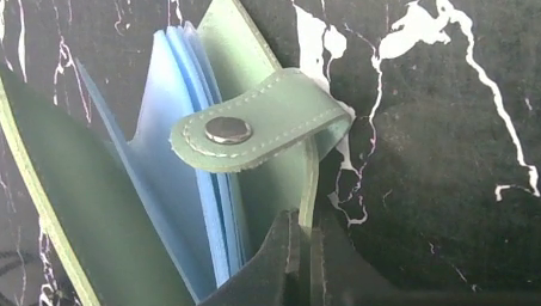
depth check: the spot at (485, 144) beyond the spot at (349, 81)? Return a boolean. false
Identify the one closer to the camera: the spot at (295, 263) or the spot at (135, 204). spot at (295, 263)
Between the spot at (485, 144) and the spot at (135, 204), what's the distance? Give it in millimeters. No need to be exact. 101
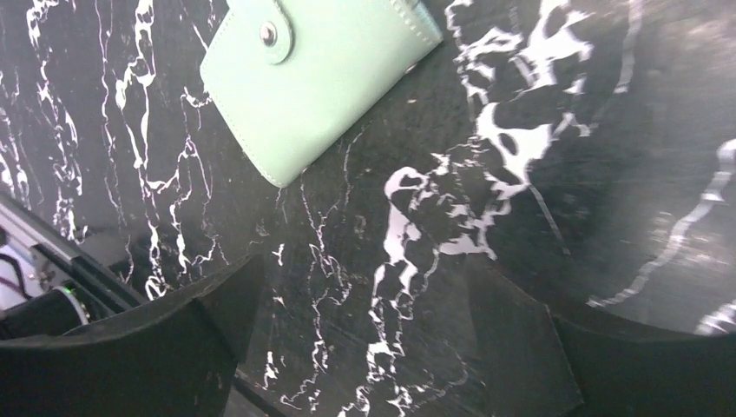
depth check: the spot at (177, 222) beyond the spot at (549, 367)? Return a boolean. true
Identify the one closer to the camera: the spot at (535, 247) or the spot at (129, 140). spot at (535, 247)
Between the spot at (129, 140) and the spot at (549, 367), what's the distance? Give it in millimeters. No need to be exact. 298
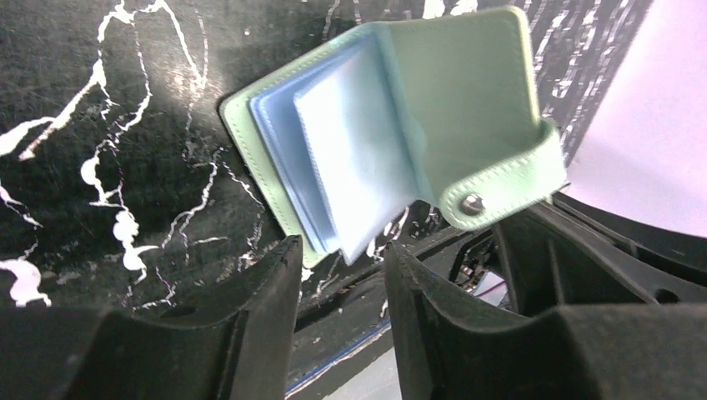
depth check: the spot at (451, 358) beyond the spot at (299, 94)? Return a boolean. false
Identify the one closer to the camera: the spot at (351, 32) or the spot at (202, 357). spot at (202, 357)
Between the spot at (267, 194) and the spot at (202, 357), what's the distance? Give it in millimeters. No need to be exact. 129
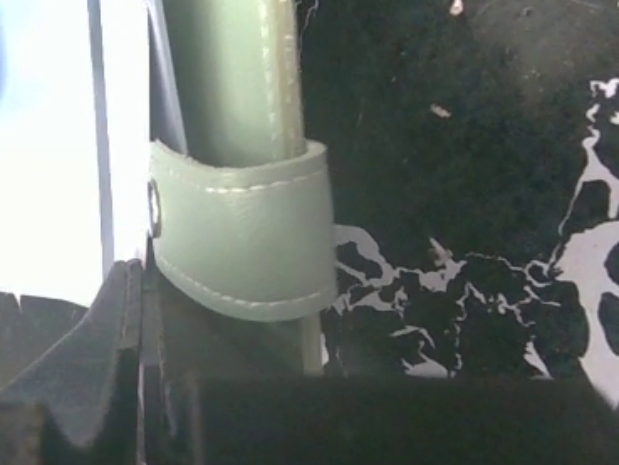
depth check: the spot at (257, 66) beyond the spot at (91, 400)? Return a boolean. true
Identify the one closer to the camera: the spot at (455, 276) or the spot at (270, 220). spot at (270, 220)
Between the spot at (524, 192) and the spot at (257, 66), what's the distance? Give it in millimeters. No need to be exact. 51
